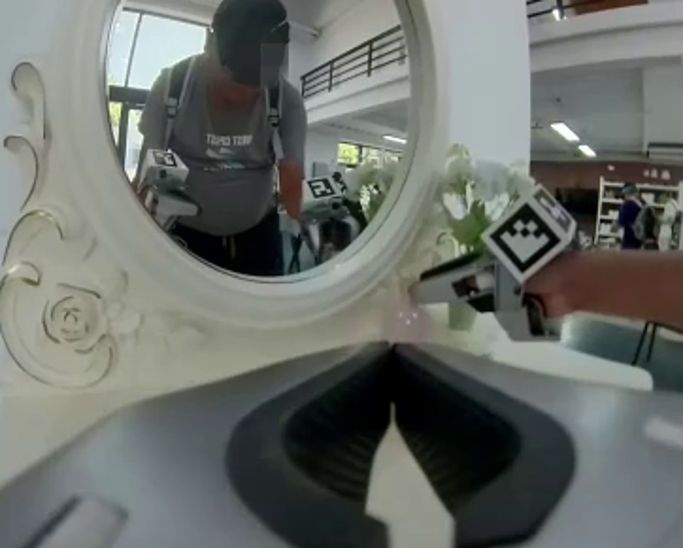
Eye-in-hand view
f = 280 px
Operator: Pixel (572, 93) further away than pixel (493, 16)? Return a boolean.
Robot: True
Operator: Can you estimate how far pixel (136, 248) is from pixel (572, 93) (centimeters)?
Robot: Approximately 426.6 centimetres
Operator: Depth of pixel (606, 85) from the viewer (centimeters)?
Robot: Approximately 187.2 centimetres
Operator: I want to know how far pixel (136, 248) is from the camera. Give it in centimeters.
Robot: Approximately 25.3 centimetres
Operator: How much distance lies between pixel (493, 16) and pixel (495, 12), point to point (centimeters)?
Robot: Approximately 2.4 centimetres
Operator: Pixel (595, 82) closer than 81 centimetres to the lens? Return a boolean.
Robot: False
